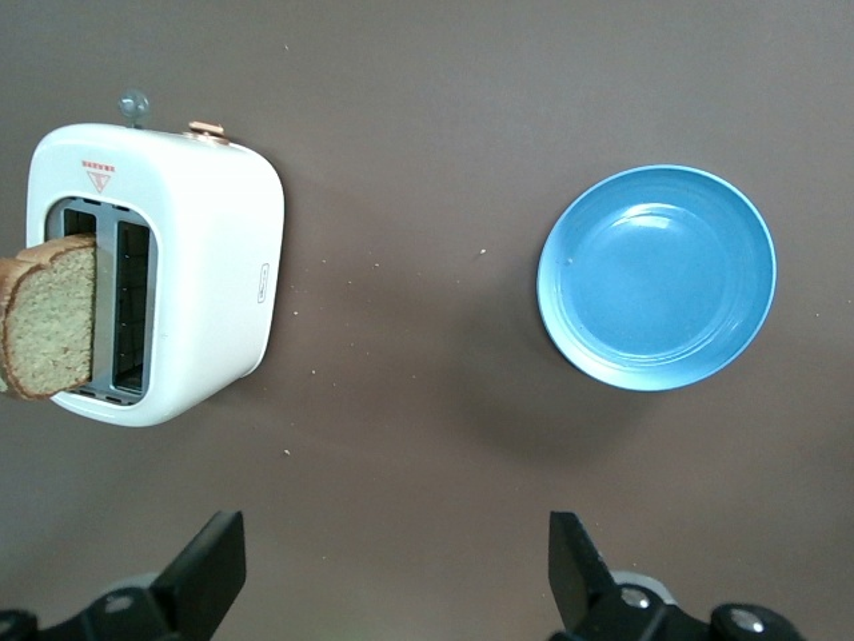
Which way should the white toaster slide to reach the nearer side edge of the photo, right or left?
[a] right
[b] left

b

For a grab at the centre of this view, which way would the grab be too far relative to the white toaster, right or left?
[a] right
[b] left

a

